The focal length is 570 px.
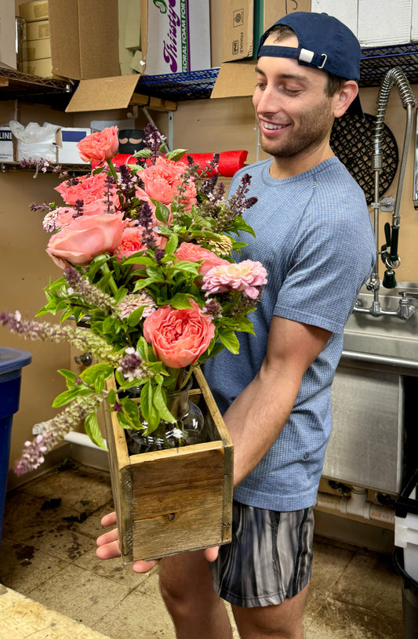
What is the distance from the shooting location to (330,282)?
1.03 m

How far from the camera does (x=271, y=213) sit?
1.17m

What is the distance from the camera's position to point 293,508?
1194 millimetres

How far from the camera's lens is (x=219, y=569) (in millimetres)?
1246

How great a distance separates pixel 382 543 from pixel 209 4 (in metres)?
2.37

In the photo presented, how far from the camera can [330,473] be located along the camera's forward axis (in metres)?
1.94

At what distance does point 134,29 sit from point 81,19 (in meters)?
0.23

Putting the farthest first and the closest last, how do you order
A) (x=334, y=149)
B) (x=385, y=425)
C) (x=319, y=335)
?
(x=334, y=149), (x=385, y=425), (x=319, y=335)

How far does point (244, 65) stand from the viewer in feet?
6.69

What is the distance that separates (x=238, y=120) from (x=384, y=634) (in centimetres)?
206

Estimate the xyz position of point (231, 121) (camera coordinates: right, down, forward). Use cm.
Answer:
(10, -87, 251)

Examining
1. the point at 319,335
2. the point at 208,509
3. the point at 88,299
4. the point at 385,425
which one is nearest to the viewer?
the point at 88,299

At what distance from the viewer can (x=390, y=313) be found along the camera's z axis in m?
2.08

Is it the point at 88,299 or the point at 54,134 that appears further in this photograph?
the point at 54,134

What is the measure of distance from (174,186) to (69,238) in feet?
0.66

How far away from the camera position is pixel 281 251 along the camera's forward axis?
1104mm

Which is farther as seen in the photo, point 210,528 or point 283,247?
point 283,247

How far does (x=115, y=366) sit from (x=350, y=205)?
590 mm

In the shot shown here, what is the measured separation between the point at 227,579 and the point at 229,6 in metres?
1.87

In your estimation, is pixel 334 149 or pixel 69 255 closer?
pixel 69 255

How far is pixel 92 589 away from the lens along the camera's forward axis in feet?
7.02

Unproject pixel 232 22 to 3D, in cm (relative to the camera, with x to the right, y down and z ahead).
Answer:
(8, -107, 206)

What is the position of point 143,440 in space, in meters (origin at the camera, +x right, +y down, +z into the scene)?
(-0.10, 0.18, 0.84)
